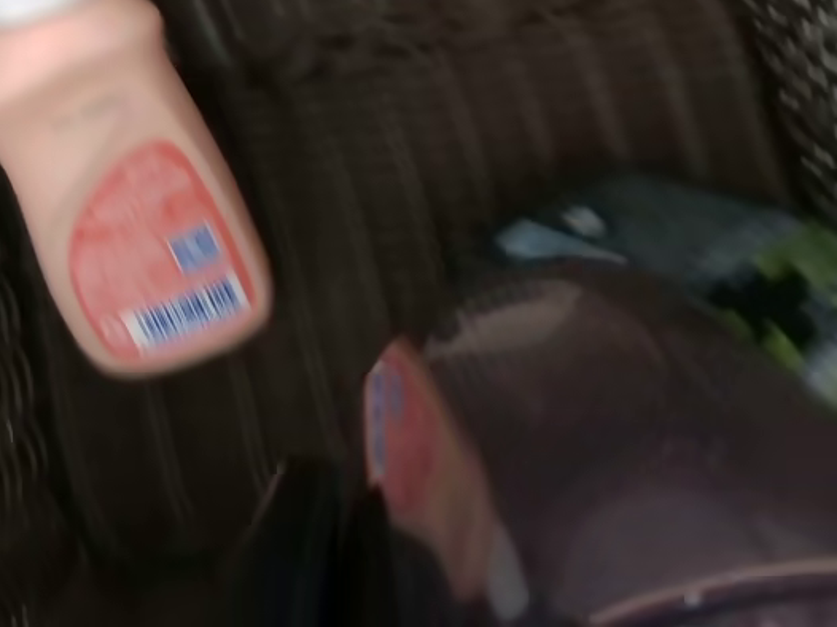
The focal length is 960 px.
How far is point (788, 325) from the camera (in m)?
0.21
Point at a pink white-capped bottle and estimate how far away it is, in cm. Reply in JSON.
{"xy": [113, 198], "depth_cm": 22.1}
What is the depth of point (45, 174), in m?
0.22
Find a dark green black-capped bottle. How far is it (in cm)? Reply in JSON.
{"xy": [710, 253], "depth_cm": 22.6}
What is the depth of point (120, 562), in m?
0.27
